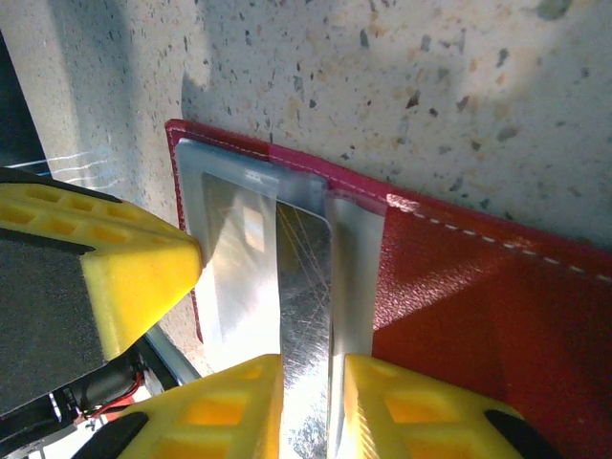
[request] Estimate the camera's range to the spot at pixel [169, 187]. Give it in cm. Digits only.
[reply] 16.9
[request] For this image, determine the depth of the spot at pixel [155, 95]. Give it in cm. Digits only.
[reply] 14.9
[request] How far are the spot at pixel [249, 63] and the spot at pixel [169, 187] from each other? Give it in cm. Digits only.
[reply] 9.0
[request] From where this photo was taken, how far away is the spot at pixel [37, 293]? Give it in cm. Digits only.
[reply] 9.4
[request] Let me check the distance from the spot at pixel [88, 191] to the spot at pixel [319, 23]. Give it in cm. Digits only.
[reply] 10.4
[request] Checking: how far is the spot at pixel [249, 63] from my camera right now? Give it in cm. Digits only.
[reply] 9.6
